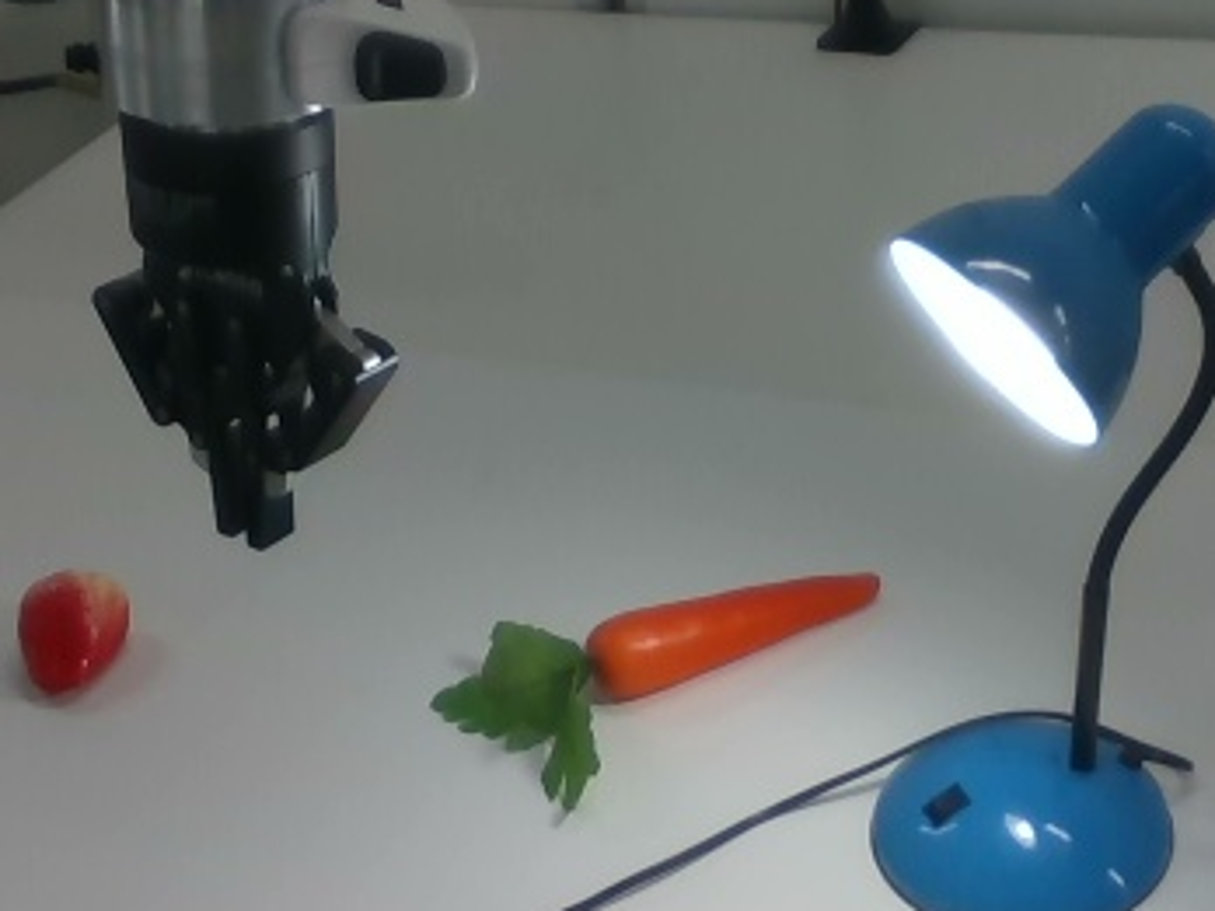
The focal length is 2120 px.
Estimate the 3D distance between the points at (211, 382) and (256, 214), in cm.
8.9
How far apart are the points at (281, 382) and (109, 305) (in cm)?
7.4
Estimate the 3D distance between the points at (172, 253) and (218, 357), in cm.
5.9
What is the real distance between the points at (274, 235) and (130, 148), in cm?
5.8
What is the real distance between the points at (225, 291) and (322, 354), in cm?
4.4
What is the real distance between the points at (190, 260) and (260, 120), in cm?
5.6
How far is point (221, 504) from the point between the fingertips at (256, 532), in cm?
2.0
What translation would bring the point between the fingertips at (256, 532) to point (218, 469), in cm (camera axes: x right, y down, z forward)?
-1.2, -2.5, -1.9
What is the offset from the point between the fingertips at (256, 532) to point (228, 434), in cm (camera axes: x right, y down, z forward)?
-0.8, -3.8, -1.9
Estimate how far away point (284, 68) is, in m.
0.71
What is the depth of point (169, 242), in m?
0.74
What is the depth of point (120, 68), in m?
0.71
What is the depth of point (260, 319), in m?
0.77
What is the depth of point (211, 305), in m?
0.78
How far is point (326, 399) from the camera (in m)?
0.77
